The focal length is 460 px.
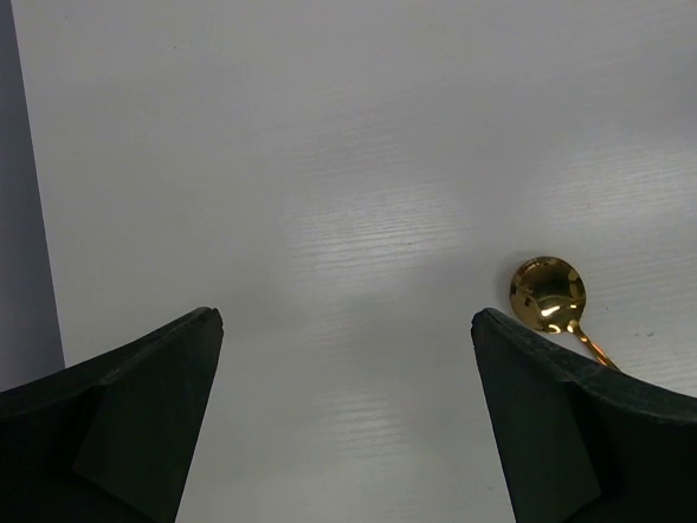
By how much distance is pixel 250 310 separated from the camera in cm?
28.8

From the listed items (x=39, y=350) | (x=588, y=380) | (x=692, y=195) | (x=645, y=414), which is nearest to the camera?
(x=645, y=414)

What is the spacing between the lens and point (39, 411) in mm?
70

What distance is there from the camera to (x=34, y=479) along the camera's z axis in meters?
0.068

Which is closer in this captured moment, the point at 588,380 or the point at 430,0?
the point at 588,380

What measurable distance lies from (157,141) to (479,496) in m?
0.293

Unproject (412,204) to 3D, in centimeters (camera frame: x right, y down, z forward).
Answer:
(3.8, -3.4, 27.1)

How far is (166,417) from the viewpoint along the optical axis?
11.1 cm

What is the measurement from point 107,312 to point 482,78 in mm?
275

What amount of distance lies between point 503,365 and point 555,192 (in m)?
0.174

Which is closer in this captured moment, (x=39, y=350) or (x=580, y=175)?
(x=580, y=175)

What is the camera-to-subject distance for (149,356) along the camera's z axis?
103mm

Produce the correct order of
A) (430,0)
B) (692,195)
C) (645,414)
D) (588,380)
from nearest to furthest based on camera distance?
(645,414)
(588,380)
(692,195)
(430,0)

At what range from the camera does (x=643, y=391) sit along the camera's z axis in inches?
3.02

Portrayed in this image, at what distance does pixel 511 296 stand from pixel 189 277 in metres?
0.194

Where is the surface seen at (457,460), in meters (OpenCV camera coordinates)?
(0.064, 0.117, 0.269)

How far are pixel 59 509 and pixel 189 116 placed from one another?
0.261 meters

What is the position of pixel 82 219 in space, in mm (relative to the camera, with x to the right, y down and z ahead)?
(-174, -28, 307)

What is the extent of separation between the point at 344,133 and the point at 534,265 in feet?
0.436

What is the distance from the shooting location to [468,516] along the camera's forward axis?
0.268 meters

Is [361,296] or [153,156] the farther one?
[153,156]

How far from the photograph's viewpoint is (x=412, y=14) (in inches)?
10.62

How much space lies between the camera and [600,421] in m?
0.069
